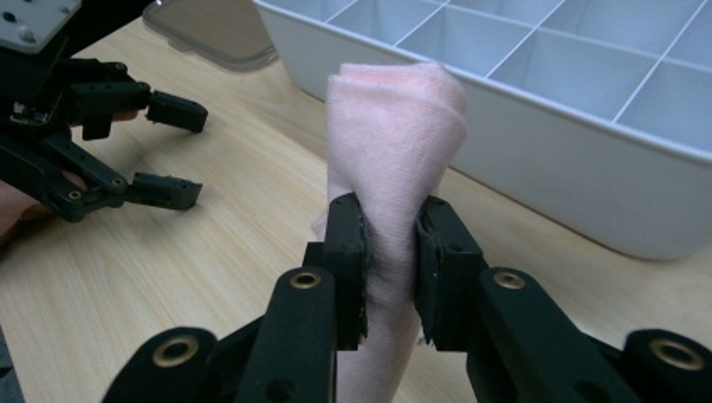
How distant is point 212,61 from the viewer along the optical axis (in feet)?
1.160

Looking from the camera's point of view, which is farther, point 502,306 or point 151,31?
point 151,31

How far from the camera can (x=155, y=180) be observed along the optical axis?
0.223 m

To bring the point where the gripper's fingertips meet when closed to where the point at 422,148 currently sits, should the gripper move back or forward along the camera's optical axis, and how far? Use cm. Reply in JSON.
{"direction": "back", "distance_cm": 2.5}

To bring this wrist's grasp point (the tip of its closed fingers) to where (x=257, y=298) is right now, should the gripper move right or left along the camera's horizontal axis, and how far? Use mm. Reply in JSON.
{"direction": "left", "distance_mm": 63}

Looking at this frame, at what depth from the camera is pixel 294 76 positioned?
28.5 cm

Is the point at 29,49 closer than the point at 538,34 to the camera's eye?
Yes

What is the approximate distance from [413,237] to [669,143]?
0.100 meters

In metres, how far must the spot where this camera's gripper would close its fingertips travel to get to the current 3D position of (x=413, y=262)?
0.025

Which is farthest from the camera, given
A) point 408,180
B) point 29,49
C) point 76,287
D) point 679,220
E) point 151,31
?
point 151,31

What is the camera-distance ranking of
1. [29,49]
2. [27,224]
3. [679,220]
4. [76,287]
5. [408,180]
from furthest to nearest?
[27,224] → [76,287] → [29,49] → [679,220] → [408,180]

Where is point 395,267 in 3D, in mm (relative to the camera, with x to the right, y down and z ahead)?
(10, 16, 89)

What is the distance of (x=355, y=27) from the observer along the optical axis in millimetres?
272

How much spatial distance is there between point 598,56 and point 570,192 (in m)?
0.080

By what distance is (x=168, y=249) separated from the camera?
235 mm

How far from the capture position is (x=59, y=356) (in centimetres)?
20.4

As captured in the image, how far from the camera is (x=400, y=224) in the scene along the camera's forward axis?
8.9 cm

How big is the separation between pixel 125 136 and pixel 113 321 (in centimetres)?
17.2

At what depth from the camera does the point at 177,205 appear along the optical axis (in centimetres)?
23.8

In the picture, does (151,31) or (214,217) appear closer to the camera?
(214,217)

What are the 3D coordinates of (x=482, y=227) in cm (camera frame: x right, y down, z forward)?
(7.1, 1.5, 20.3)

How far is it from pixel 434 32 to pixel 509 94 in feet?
0.380

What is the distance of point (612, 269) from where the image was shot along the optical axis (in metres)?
0.177

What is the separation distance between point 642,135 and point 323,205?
16.2 cm

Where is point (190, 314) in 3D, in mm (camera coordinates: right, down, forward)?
(-93, 64, 205)

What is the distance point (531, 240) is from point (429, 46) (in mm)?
143

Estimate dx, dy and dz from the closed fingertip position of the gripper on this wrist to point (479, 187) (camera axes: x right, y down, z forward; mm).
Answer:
(65, -15, 105)
